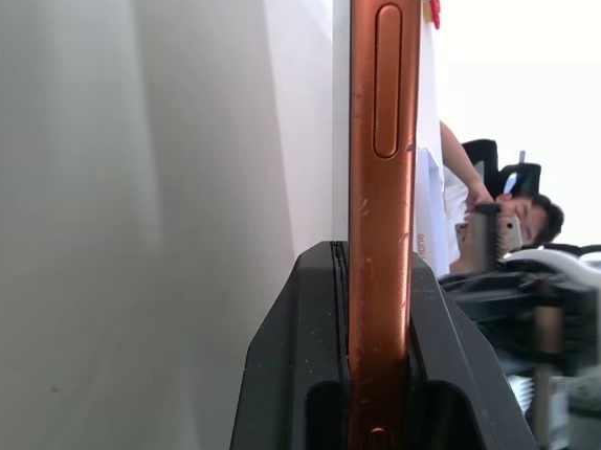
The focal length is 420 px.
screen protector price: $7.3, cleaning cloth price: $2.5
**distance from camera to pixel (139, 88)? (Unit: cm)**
Along the camera's viewing axis, pixel (139, 88) is 10.4 cm out.

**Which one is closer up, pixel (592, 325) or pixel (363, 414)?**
Checking pixel (592, 325) against pixel (363, 414), the one with less depth is pixel (363, 414).

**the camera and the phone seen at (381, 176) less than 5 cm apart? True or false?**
False.

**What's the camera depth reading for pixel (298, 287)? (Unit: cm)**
From where the picture was taken, pixel (298, 287) is about 7.5 cm away.

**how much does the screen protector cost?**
the screen protector costs $7.3.

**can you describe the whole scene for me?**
a shiny copper-orange phone is seen from its edge, right by a pair of black gripper fingers. a plain light grey surface fills the left side. on the right, a dark-haired person appears sideways holding up a light-coloured phone, with some blurry equipment nearby.

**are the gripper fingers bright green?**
no, they're black.

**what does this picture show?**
a copper-orange phone seen edge-on between black gripper fingers, with a pale surface beside it and a person in the blurry background.

